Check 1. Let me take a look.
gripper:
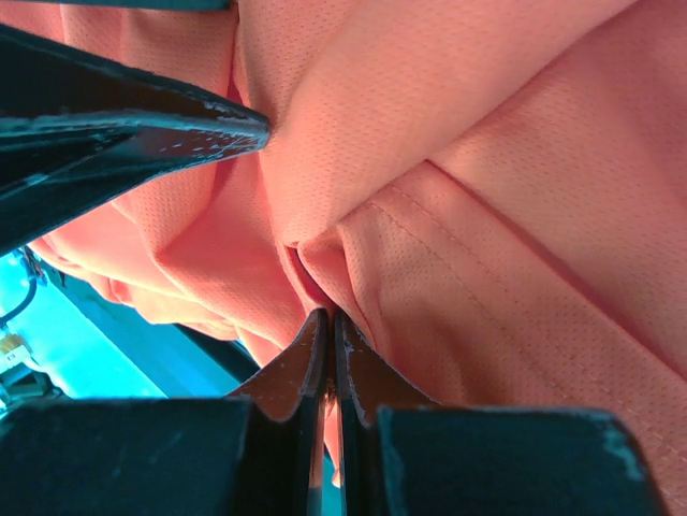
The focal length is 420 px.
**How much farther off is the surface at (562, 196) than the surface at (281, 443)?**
1.8 in

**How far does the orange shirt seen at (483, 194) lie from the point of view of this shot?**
3.9 in

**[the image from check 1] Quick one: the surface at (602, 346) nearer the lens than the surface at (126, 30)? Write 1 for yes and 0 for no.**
1

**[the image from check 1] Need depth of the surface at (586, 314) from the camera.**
3.8 in

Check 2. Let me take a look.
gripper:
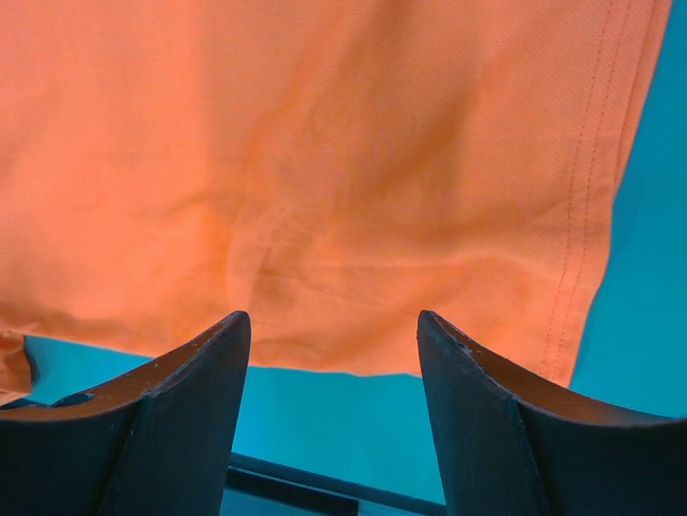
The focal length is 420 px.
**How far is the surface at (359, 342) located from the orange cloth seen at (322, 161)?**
4.1 in

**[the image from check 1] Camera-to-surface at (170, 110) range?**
3.2 in

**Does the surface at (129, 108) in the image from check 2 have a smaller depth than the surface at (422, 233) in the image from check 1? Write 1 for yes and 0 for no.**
0

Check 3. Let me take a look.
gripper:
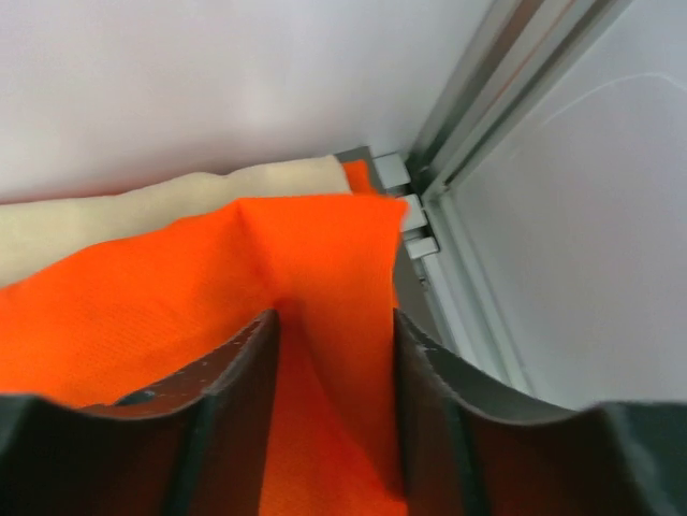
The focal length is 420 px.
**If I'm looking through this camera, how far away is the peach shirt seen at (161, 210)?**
6.9 in

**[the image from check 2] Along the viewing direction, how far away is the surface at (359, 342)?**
9.7 in

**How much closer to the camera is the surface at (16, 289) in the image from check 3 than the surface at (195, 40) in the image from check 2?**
2.6 in

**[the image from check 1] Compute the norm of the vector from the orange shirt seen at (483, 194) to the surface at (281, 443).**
3.0 in

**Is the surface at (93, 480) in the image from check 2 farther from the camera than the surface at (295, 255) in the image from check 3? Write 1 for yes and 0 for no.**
0

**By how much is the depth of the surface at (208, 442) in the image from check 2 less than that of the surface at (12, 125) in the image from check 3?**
1.7 in

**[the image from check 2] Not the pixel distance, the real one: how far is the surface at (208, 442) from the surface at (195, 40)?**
7.0 in

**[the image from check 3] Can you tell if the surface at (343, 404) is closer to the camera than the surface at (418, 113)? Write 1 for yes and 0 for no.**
1

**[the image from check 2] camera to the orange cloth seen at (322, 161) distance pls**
8.2 in

